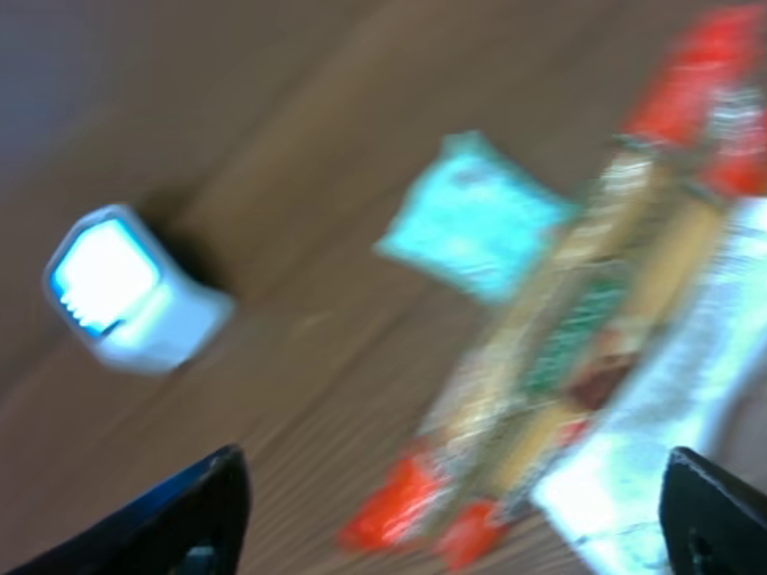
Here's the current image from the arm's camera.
hand lateral shift for the white barcode scanner near column 136, row 309: 261 millimeters left
the white barcode scanner near column 136, row 309 along-axis offset from the fingertips: 301 millimeters
